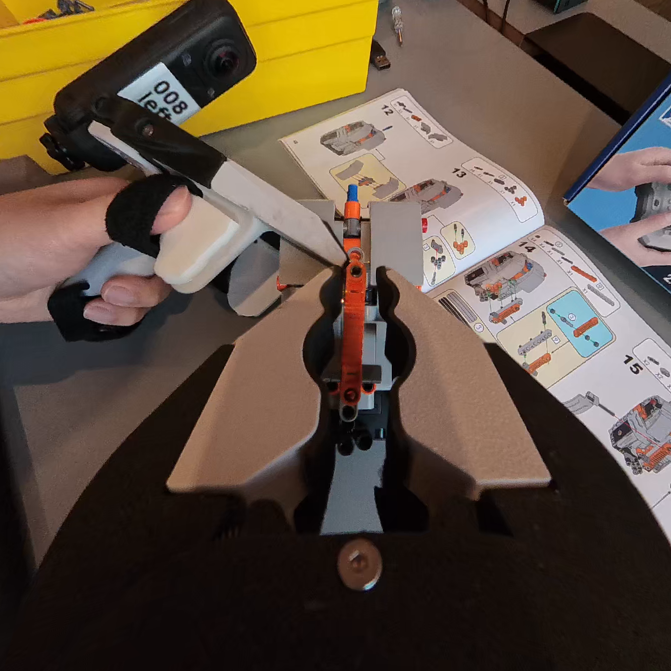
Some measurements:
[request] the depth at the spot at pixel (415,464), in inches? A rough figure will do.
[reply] 3
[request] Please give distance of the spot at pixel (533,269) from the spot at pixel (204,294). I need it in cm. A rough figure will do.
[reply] 22
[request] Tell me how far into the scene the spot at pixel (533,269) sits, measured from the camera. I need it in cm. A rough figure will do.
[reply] 24
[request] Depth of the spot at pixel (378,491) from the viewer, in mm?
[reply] 206
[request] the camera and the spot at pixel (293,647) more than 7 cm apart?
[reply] no
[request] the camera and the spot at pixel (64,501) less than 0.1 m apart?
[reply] no
